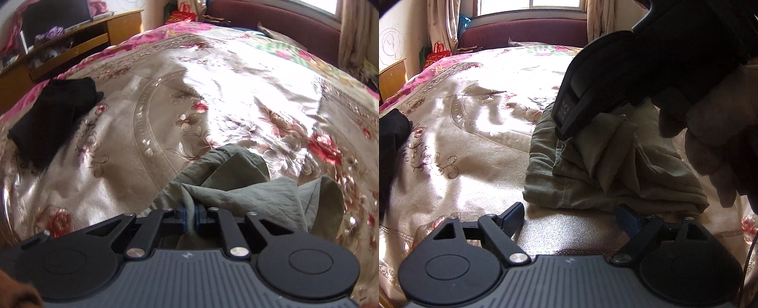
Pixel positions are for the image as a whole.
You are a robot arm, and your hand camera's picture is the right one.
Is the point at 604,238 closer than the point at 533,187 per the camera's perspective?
Yes

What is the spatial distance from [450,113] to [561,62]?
51.4 centimetres

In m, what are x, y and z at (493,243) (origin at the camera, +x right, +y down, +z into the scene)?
(-0.034, 0.035, 0.069)

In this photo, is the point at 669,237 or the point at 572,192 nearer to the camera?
the point at 669,237

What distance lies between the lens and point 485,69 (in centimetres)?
51.1

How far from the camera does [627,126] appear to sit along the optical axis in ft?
0.420

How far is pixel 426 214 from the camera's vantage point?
0.139m

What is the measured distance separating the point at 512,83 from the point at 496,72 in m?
0.145

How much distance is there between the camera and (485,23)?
1.469 meters

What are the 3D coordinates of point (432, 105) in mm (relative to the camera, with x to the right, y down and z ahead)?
(-331, -143, 312)

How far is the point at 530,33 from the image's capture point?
1.606m

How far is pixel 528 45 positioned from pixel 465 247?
196.2 cm

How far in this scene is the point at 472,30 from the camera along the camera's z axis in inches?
55.16

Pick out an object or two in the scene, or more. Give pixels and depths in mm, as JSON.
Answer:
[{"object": "olive-green pants", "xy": [592, 180], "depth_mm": 157}, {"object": "maroon headboard", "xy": [525, 33], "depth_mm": 1597}, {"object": "floral bedspread", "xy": [474, 147], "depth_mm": 231}]

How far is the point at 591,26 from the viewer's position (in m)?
1.630

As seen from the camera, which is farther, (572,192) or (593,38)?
(593,38)

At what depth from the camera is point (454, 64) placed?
68.6 cm

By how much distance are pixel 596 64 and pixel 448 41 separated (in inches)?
92.70
